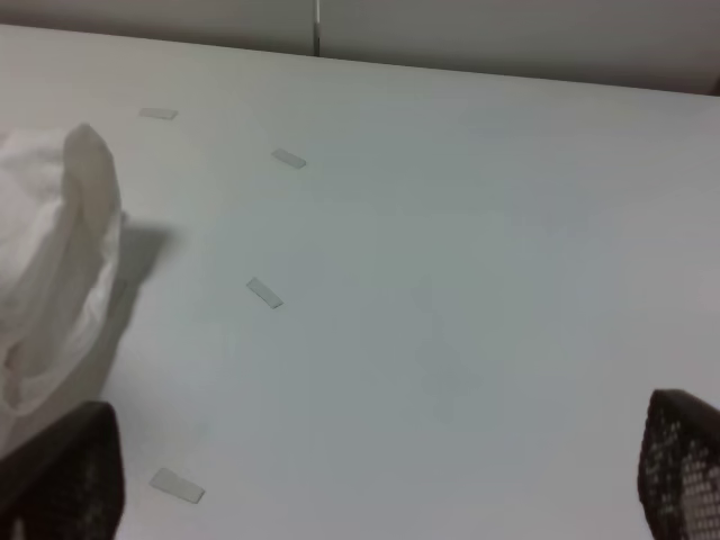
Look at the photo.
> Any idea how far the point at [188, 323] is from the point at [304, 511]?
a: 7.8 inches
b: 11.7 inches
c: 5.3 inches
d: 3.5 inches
c
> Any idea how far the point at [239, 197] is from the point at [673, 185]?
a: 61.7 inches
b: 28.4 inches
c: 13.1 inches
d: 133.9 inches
c
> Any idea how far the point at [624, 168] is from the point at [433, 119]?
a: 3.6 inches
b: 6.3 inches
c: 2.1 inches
b
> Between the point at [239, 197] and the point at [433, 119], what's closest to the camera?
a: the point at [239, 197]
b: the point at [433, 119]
a
